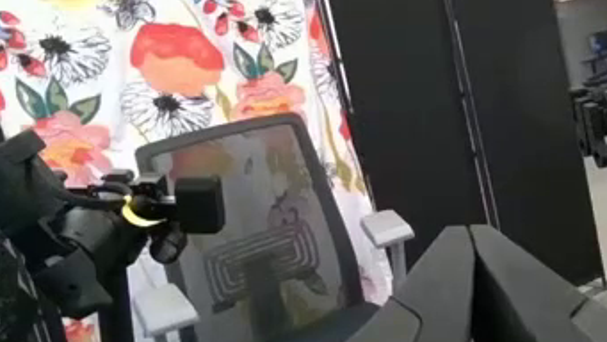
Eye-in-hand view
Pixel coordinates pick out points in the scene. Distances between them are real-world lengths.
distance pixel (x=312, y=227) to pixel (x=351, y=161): 2.2 feet
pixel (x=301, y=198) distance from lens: 4.8 feet
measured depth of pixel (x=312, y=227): 4.8 feet
